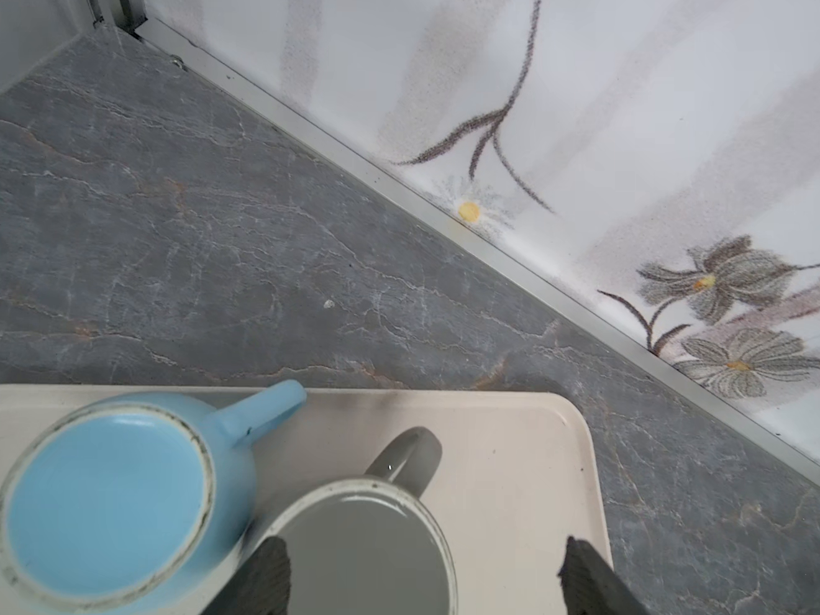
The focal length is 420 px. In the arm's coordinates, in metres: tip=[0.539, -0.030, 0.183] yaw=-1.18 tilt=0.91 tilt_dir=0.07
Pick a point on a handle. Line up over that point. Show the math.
Handle: pixel (261, 411)
Spot straight below the gripper: (362, 541)
Gap right in the image ≈ -0.037 m
Gap up in the image ≈ 0.046 m
Image right, in the arm's axes = (cos(yaw), sin(yaw)) = (cos(-1.18), sin(-1.18)) = (0.381, -0.925)
Image up, in the arm's axes = (-sin(yaw), cos(yaw)) = (0.925, 0.381)
Move = gap right × image right + gap up × image up = -0.037 × (0.381, -0.925) + 0.046 × (0.925, 0.381) = (0.028, 0.052) m
Goal = tip + move = (0.539, -0.030) + (0.028, 0.052) = (0.567, 0.022) m
Length of the move = √(0.028² + 0.052²) = 0.059 m
Lined up to begin with (within 0.02 m)? 0.059 ≥ 0.02, so no
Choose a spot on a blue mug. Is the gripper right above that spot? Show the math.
Blue mug: pixel (123, 504)
Spot straight below the gripper: (362, 541)
Gap right in the image ≈ -0.074 m
Gap up in the image ≈ 0.012 m
Image right, in the arm's axes = (cos(yaw), sin(yaw)) = (cos(-1.18), sin(-1.18)) = (0.381, -0.925)
Image up, in the arm's axes = (-sin(yaw), cos(yaw)) = (0.925, 0.381)
Move = gap right × image right + gap up × image up = -0.074 × (0.381, -0.925) + 0.012 × (0.925, 0.381) = (-0.017, 0.073) m
Goal = tip + move = (0.539, -0.030) + (-0.017, 0.073) = (0.522, 0.043) m
Length of the move = √((-0.017)² + 0.073²) = 0.075 m
Lined up (within 0.02 m)? 0.075 ≥ 0.02, so no
